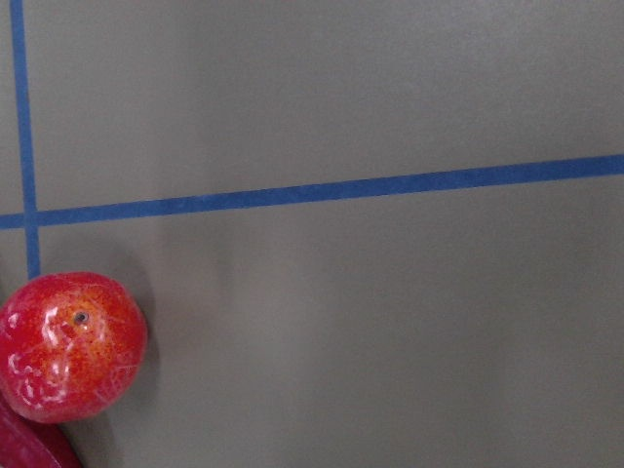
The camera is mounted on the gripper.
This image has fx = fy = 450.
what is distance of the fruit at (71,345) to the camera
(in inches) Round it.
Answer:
Maybe 8 inches.
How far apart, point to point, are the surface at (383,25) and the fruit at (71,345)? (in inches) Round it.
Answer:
About 9 inches, straight-line.
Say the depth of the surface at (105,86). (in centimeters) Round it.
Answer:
The depth is 29 centimeters.
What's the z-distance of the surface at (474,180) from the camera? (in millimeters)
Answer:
I'd estimate 237 millimeters.
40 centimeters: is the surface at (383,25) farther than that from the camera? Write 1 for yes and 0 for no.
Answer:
0
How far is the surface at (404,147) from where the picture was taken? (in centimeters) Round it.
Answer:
25 centimeters from the camera.
